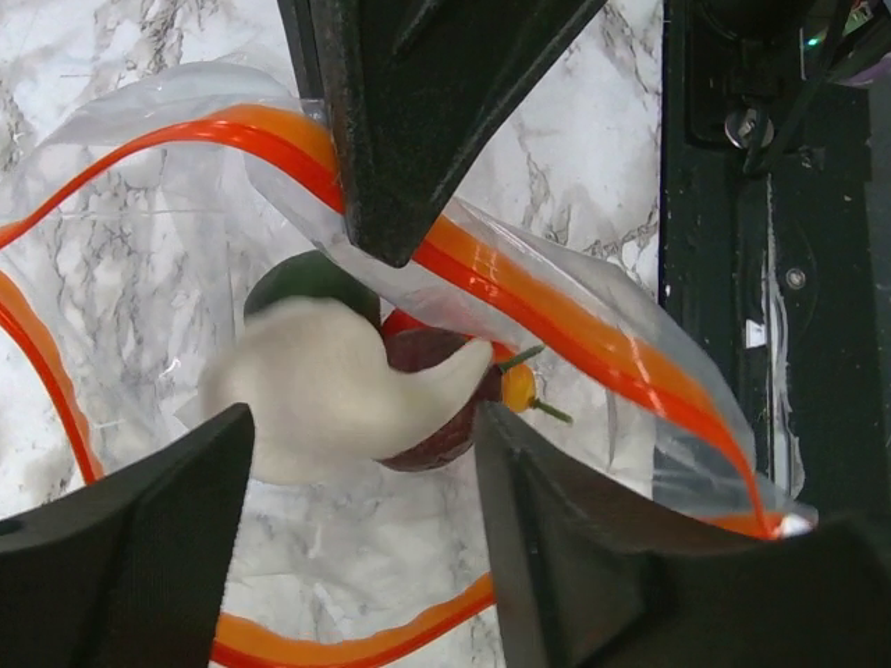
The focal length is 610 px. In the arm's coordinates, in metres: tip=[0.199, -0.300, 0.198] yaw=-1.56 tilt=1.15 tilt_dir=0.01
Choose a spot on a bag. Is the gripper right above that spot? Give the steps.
Bag: pixel (145, 237)
Going straight down, the gripper lands at: (365, 422)
Gap right in the image ≈ -0.138 m
Gap up in the image ≈ 0.134 m
Image right, in the arm's axes = (cos(yaw), sin(yaw)) = (cos(-1.56), sin(-1.56)) = (0.011, -1.000)
Image up, in the arm's axes = (-sin(yaw), cos(yaw)) = (1.000, 0.011)
Move = gap right × image right + gap up × image up = -0.138 × (0.011, -1.000) + 0.134 × (1.000, 0.011) = (0.132, 0.139) m
Goal = tip + move = (0.199, -0.300) + (0.132, 0.139) = (0.331, -0.161) m
Distance to move = √(0.132² + 0.139²) = 0.192 m
Lined up (within 0.02 m)? 0.192 ≥ 0.02, so no
